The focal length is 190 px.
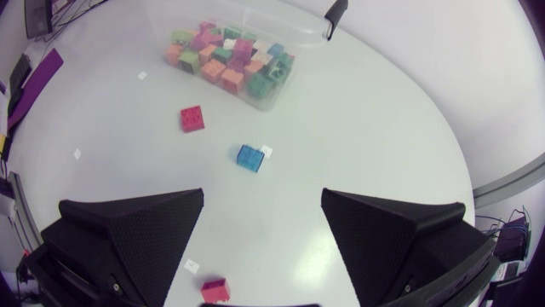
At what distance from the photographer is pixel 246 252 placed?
22.5cm

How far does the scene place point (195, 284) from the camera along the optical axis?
7.70 inches

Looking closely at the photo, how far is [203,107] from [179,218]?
0.820 ft

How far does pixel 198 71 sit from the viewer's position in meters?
0.296

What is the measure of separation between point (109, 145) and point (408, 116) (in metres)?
0.625

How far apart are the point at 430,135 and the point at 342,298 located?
1.439 ft

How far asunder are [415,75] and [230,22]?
59.0cm

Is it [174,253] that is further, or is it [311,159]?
[311,159]

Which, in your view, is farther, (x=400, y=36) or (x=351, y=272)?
(x=400, y=36)

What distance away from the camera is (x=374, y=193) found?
28.4 centimetres

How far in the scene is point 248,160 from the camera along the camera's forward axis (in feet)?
0.802

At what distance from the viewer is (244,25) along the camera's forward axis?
0.155 meters

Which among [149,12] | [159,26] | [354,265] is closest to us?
[354,265]

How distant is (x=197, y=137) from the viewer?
277 mm

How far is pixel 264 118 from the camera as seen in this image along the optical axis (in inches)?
12.07

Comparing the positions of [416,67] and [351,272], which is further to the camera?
[416,67]

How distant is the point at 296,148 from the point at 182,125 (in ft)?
0.590

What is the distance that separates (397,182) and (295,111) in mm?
237

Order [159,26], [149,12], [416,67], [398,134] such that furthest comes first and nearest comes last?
[416,67] → [398,134] → [159,26] → [149,12]

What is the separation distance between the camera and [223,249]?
0.223 meters

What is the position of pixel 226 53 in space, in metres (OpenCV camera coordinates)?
(-0.047, -0.113, 0.222)

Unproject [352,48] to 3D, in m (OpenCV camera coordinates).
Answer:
(0.237, -0.257, 0.437)

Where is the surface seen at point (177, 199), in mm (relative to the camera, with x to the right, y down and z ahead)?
(-36, 23, 73)
